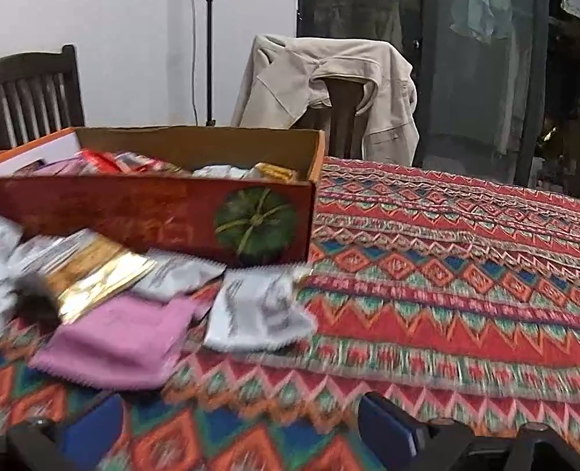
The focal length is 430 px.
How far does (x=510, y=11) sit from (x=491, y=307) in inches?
96.58

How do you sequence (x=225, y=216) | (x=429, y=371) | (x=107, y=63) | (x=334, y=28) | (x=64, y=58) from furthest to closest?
(x=334, y=28) → (x=107, y=63) → (x=64, y=58) → (x=225, y=216) → (x=429, y=371)

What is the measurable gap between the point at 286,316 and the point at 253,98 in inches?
43.68

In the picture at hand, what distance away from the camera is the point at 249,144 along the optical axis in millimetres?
489

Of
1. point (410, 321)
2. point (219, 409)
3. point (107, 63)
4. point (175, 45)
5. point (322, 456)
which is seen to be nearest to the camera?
point (322, 456)

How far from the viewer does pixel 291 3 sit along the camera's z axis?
1721 mm

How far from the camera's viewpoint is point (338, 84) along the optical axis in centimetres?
121.4

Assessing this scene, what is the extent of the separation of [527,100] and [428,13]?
2.008 feet

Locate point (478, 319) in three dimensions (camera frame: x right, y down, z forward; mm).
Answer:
(128, 52, 269)

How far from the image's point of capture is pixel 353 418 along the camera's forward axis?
0.185 meters

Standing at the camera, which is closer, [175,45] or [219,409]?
[219,409]

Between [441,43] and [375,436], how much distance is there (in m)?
2.434

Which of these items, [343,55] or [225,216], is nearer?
[225,216]

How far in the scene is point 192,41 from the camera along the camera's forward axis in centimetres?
179.6

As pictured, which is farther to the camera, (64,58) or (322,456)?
(64,58)

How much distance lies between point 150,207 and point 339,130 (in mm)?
1044

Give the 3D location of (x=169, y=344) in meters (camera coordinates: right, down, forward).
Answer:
(-0.059, 0.053, 0.203)

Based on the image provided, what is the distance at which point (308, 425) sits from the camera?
0.588 ft

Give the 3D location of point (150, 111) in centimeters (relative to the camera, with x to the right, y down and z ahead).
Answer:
(-58.1, -54.9, 173.9)

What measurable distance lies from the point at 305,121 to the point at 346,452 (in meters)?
1.189

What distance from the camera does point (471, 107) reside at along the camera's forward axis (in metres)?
2.246

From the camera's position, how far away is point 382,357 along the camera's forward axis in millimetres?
227

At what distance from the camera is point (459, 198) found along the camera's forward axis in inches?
20.81
